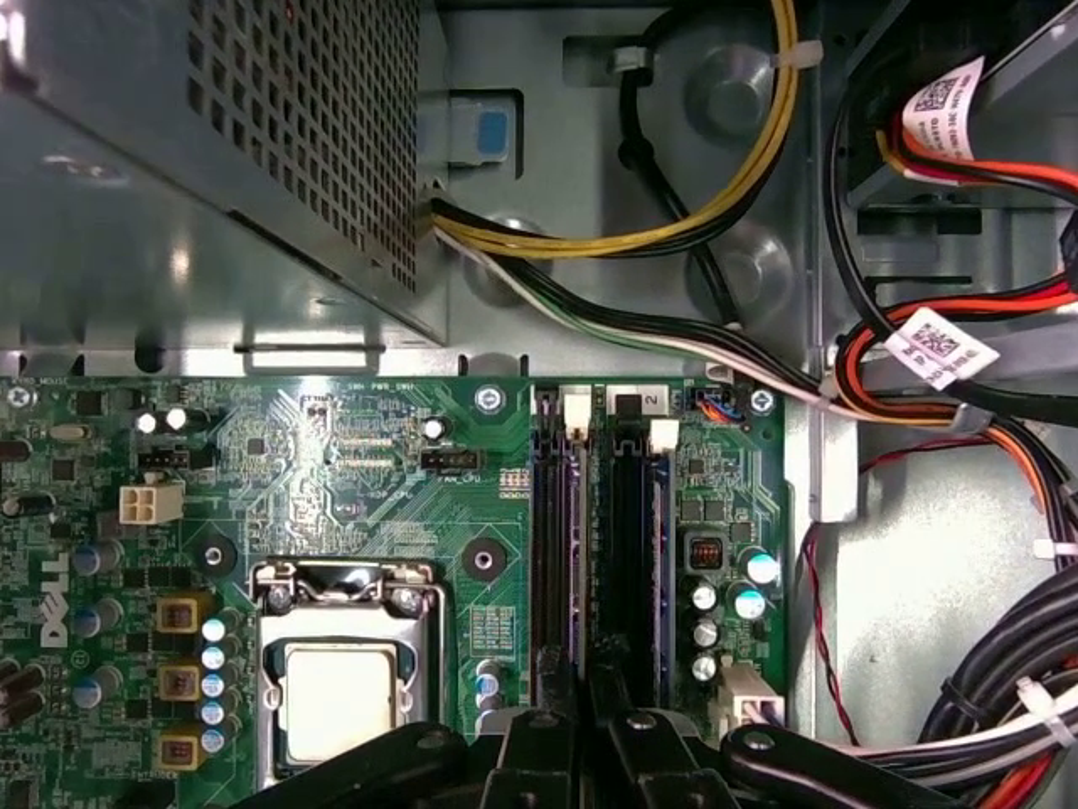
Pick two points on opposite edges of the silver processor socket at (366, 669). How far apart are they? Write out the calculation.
Actual size ≈ 4.9 cm
Edge pixels: (259, 673), (443, 667)
Size in pixels = √((443 − 259)² + (673 − 667)²) = 184 px
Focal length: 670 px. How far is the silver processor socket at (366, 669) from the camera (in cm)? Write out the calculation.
Distance from the camera = focal length × actual size / size in pixels = 670 × 4.9 / 184 = 17.8 cm
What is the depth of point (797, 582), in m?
0.18
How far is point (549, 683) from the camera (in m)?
0.12
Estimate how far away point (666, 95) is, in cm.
18.9
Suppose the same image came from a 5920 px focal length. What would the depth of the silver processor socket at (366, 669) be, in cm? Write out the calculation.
Distance from the camera = focal length × actual size / size in pixels = 5920 × 4.9 / 184 = 157.7 cm
